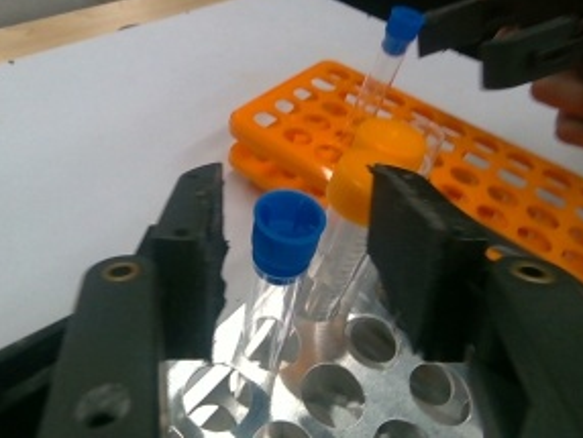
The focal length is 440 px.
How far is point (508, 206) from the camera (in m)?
0.250
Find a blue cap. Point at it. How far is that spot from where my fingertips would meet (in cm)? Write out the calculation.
Where the fingertips would meet: pixel (292, 201), depth ≈ 11.2 cm
Blue cap: pixel (404, 25), depth ≈ 21.1 cm
Ahead = object depth - fingertip depth = 21.1 - 11.2 = 9.9 cm
Right of the fingertips ≈ 6.3 cm
Down from the fingertips ≈ -8.2 cm
Straight-line distance = √(ahead² + right² + down²) = √(9.9² + 6.3² + (-8.2)²) = 14.3 cm
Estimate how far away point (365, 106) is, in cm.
24.8
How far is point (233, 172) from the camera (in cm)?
30.5
